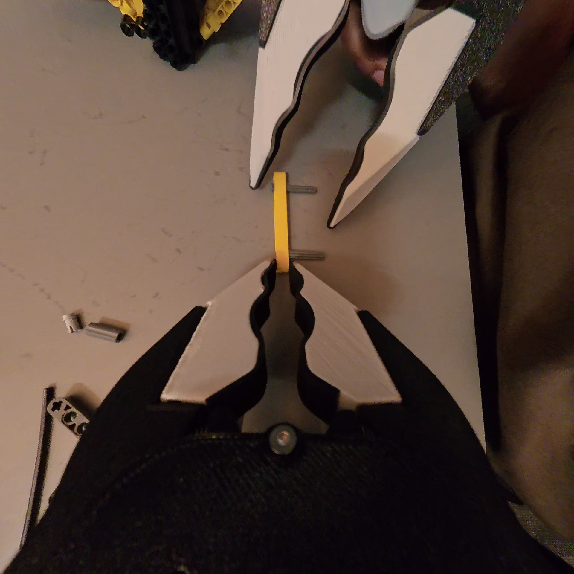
How far does the spot at pixel [13, 210] lie from the point of view of this shot?
Options: 10 inches | 6 inches
6 inches

the spot at pixel [76, 373] or the spot at pixel [476, 149] nearer to camera
Options: the spot at pixel [76, 373] | the spot at pixel [476, 149]
the spot at pixel [76, 373]

Please tell me the depth of the spot at pixel [557, 208] as seen from the camera.
Options: 2 inches | 3 inches | 5 inches
5 inches

Estimate depth: the spot at pixel [255, 307].
Options: 4 inches | 2 inches
4 inches

Between the spot at pixel [131, 69] and the spot at pixel [298, 96], which is nearer the lens?
Options: the spot at pixel [131, 69] | the spot at pixel [298, 96]
the spot at pixel [298, 96]

